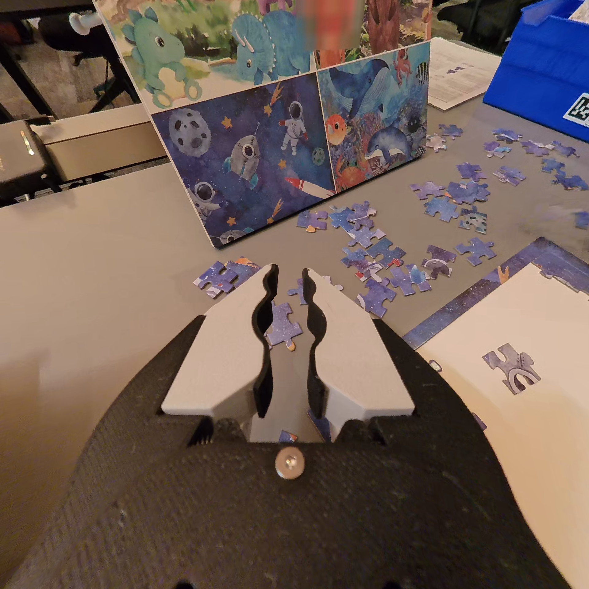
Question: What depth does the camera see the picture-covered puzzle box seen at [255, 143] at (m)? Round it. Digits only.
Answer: 0.22

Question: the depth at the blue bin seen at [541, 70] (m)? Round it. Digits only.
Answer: 0.34

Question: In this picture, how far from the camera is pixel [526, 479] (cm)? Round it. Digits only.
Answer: 15

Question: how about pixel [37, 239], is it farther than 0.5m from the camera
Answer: nope

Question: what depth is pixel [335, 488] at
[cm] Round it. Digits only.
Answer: 5

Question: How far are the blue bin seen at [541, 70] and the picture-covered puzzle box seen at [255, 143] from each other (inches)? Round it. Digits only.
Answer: 17

